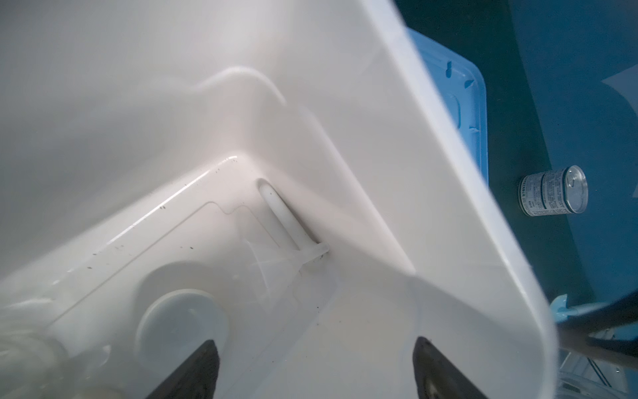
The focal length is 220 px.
(1) Would cropping away the right half of this picture keep the round white cup in view?
Solution: Yes
(2) To help a person at the camera spot the white pestle, should I tell them it's left or right of the round white cup?
Solution: Right
